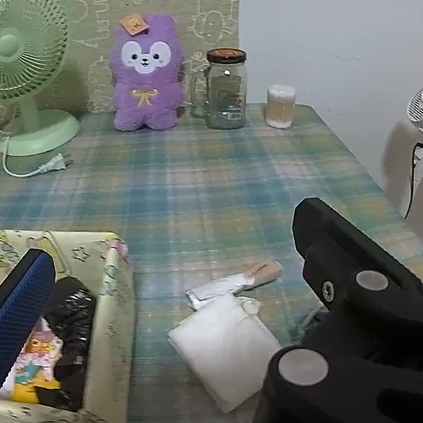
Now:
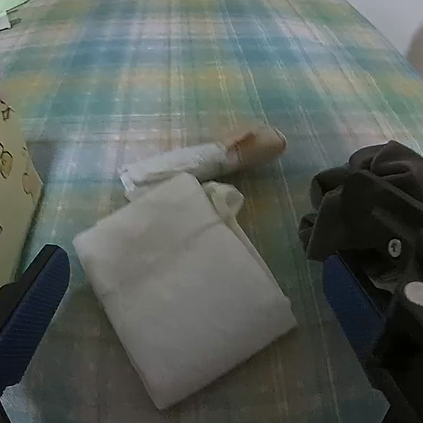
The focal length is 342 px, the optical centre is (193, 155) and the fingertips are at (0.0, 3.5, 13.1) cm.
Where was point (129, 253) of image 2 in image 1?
[202, 338]
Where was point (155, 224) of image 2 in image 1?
[215, 321]
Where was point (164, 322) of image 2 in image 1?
[226, 369]
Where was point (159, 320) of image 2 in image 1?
[223, 369]
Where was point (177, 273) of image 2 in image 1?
[230, 345]
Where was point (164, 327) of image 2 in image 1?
[226, 372]
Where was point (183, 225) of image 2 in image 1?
[230, 321]
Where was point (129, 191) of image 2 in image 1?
[195, 304]
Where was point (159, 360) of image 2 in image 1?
[226, 387]
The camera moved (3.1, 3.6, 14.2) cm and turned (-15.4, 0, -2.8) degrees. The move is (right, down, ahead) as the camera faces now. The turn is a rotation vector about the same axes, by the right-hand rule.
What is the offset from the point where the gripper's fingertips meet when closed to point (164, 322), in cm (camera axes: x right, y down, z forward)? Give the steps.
Same point in image 1: (226, 369)
Lens distortion: too large to triangulate
Depth ≈ 12.6 cm
Right of the camera ≈ -1.2 cm
Down from the camera ≈ 6.7 cm
Offset = (right, down, depth) − fingertips = (-1.2, 6.7, 12.6) − (0.0, 3.5, 13.1) = (-1.2, 3.2, -0.5) cm
Would the fingertips close on that exact spot? no
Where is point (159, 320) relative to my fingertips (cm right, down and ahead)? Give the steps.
Same point in image 1: (223, 369)
Lens distortion: too large to triangulate
Depth ≈ 12.7 cm
Right of the camera ≈ -1.4 cm
Down from the camera ≈ 6.7 cm
Offset = (right, down, depth) − fingertips = (-1.4, 6.7, 12.7) − (0.0, 3.5, 13.1) = (-1.4, 3.2, -0.4) cm
Would the fingertips close on that exact spot? no
